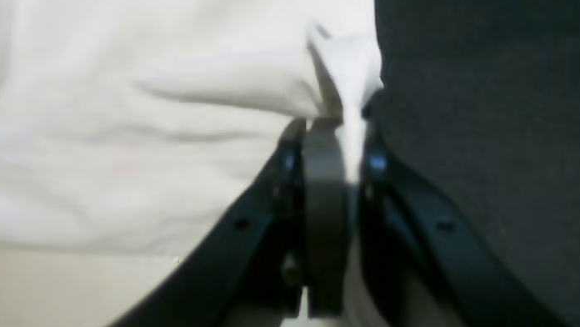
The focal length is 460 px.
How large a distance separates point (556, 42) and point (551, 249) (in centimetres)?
8.9

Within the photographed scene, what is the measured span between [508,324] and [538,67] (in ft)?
0.534

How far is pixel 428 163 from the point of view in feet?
0.614

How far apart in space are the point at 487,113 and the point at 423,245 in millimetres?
131

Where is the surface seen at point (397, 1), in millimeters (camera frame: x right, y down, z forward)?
(45, -66, 188)

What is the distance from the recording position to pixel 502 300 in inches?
2.44

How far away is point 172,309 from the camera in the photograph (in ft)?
0.218

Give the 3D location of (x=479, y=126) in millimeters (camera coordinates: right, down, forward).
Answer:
(81, -16, 187)

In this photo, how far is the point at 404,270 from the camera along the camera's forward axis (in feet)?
0.267

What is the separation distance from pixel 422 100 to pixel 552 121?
0.058 meters

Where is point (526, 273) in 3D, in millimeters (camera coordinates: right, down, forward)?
(102, 47, 185)

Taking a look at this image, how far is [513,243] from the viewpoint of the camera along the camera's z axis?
0.186m

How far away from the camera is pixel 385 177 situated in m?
0.094

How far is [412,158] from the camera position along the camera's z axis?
187mm

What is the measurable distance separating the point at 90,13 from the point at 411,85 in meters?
0.122

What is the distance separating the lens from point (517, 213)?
0.611ft

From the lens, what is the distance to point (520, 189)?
186 millimetres

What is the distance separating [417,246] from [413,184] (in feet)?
0.059
